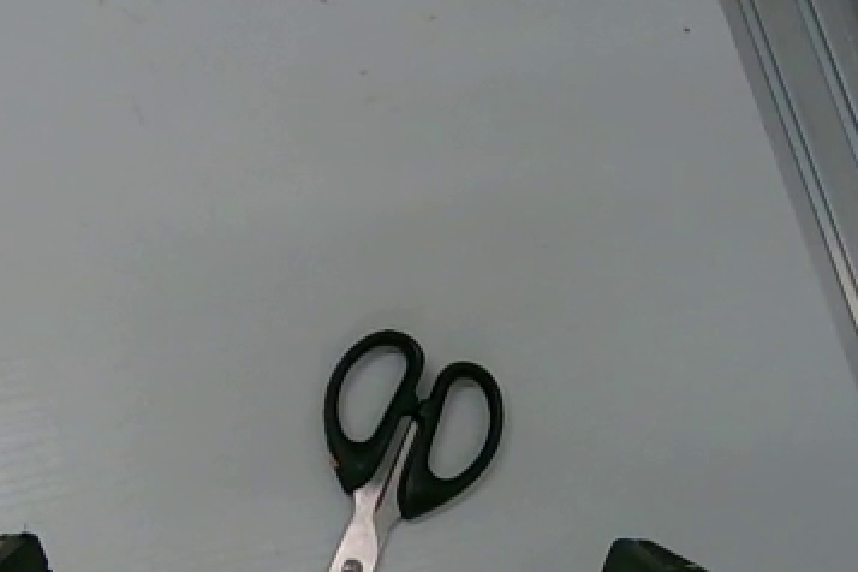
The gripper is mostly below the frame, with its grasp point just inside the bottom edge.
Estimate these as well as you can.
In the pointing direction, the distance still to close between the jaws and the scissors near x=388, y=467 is 0.13 m.
